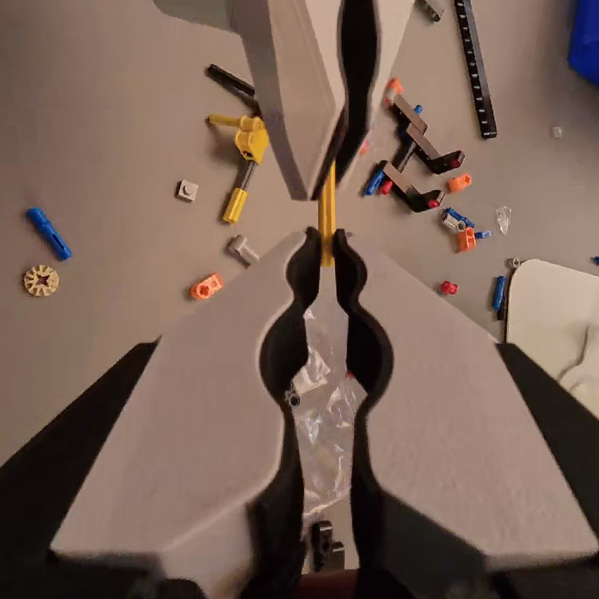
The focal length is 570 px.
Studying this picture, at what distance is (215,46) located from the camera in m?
0.285

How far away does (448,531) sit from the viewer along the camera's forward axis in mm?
65

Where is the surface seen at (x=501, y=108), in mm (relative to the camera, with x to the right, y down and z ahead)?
(146, -137, 395)

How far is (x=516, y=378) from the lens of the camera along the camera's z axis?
86 millimetres

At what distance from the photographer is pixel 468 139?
37.5 cm

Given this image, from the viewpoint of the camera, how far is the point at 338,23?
5.02 inches

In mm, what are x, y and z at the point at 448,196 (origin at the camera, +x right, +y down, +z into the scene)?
(99, -67, 363)

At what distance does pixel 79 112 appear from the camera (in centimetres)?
25.1

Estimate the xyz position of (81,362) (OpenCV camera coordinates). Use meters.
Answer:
(-0.091, 0.026, 0.246)

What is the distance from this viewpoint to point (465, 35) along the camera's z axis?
0.373 meters

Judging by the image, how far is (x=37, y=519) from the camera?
6.9 centimetres

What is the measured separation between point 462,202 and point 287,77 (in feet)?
0.877

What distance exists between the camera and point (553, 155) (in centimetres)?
42.3
